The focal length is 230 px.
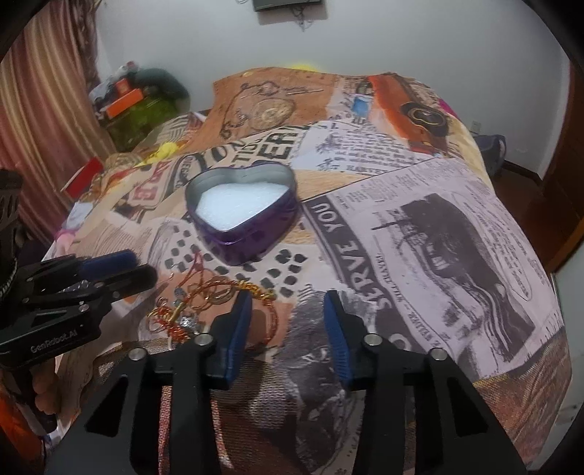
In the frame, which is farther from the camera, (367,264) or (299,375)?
(367,264)

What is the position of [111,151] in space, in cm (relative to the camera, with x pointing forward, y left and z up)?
(133.8, 142.3, 74.1)

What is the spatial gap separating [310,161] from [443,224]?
0.552ft

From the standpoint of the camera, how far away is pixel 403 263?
5.95 inches

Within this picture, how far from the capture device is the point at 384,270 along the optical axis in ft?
0.494

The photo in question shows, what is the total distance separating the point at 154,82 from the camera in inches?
43.64

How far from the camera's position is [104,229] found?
0.234 m

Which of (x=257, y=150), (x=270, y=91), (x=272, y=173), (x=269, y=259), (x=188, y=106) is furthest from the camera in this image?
(x=188, y=106)

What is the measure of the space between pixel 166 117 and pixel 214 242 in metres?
1.791

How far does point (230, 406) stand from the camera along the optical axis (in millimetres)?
81

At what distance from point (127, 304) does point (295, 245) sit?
146 mm

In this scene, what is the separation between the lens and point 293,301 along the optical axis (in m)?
0.142

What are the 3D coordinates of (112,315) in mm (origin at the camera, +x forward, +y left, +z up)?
(133, 136, -58)

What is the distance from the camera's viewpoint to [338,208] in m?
0.199

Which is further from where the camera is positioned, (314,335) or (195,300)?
(195,300)

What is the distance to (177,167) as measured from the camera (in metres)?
0.311

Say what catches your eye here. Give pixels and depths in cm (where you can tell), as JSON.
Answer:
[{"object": "striped curtain", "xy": [43, 109]}, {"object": "tin", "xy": [233, 244], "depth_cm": 15.6}]

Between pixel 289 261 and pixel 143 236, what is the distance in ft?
0.513
